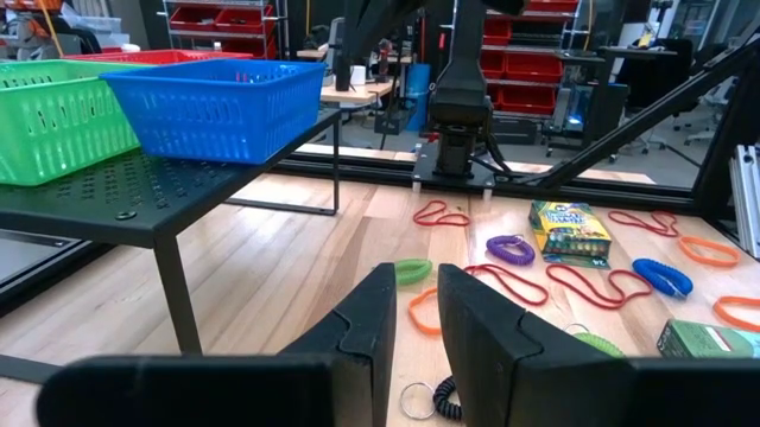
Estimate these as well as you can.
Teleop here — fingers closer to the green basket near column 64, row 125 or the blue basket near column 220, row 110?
The blue basket
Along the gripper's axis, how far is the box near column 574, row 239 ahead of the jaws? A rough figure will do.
Roughly 300 millimeters
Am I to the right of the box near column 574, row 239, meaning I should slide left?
No
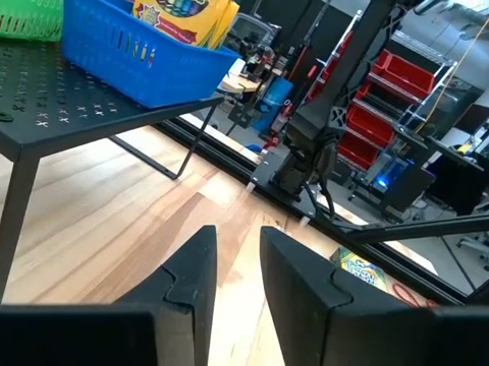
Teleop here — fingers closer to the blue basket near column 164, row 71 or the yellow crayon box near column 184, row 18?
The blue basket
